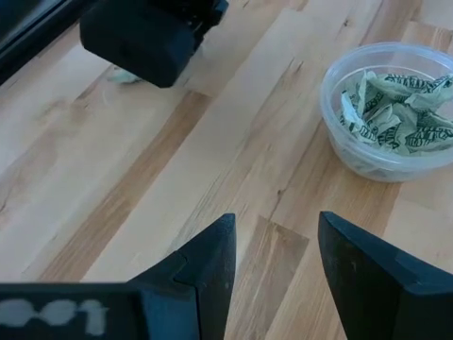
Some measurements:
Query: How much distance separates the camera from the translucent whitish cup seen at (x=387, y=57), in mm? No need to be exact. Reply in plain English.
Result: Depth: 229 mm.
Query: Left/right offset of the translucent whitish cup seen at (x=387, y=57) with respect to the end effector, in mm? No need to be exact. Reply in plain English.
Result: Should be 91 mm to the right.
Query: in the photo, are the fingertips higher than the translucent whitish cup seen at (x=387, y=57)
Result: No.
